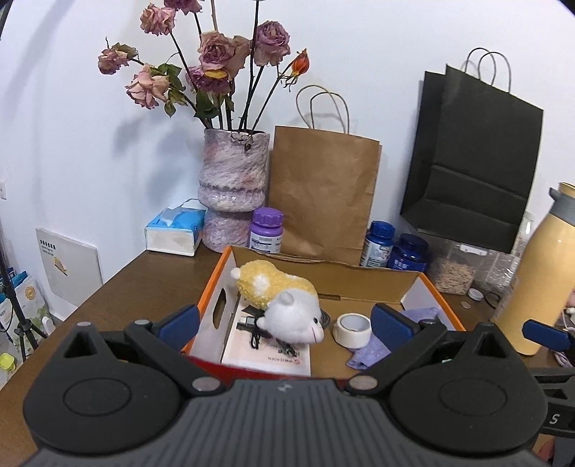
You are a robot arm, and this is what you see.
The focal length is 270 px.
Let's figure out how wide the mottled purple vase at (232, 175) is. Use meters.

0.124 meters

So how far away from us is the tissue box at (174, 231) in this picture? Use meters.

0.476 meters

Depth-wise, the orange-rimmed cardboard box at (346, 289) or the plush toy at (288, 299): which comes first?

the plush toy

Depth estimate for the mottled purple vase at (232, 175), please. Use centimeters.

45.6 centimeters

